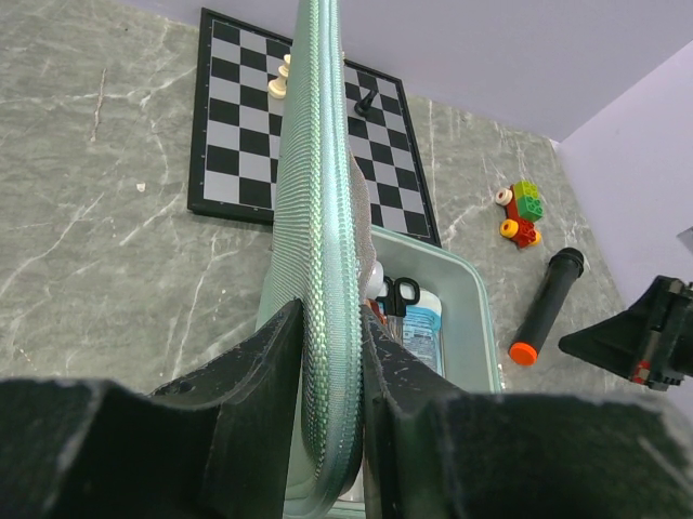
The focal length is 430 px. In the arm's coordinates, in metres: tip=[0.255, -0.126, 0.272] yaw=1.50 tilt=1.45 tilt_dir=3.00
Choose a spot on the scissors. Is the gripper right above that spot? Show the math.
Scissors: at (395, 300)
Going straight down, the gripper lands at: (189, 429)
Gap right in the picture ~ 0.189 m
Gap up in the picture ~ 0.151 m
Picture right, in the arm's axes = (cos(yaw), sin(yaw)) = (cos(1.50), sin(1.50)) = (0.071, 0.997)
Picture up, in the arm's axes = (-sin(yaw), cos(yaw)) = (-0.997, 0.071)
Move = gap right * picture right + gap up * picture up = 0.189 * (0.071, 0.997) + 0.151 * (-0.997, 0.071) = (-0.137, 0.199) m
New position = tip + move = (0.255, -0.126) + (-0.137, 0.199) = (0.118, 0.073) m
Distance to move = sqrt((-0.137)**2 + 0.199**2) = 0.242 m
Lined up (within 0.02 m)? 0.242 >= 0.02, so no
